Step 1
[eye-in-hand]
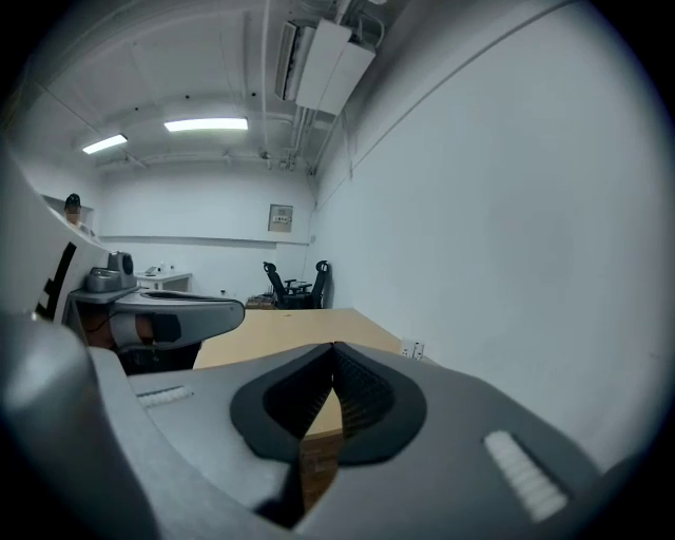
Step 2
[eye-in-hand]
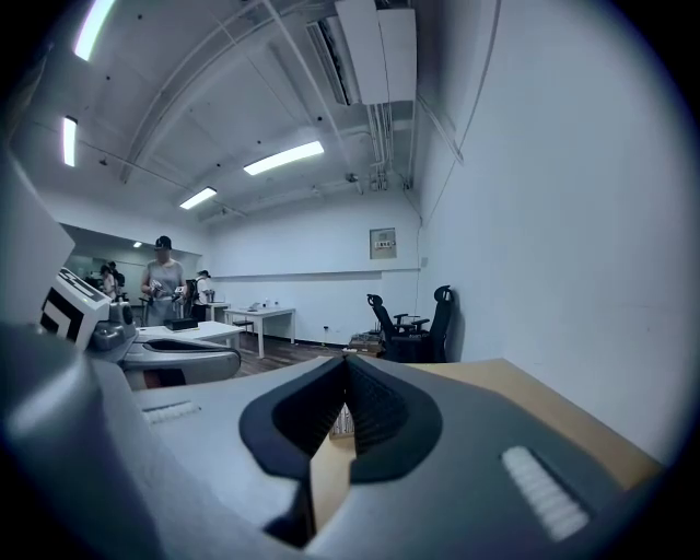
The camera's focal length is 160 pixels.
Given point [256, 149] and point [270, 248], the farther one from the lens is point [270, 248].
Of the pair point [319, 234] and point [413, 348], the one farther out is point [319, 234].
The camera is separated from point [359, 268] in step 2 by 3015 mm.
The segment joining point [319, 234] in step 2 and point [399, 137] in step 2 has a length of 2200 mm.
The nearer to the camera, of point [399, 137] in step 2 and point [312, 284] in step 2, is point [399, 137] in step 2.
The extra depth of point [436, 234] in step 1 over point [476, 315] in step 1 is 197 mm.
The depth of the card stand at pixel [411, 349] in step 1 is 534 mm.
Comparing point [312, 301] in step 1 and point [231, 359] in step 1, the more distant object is point [312, 301] in step 1.
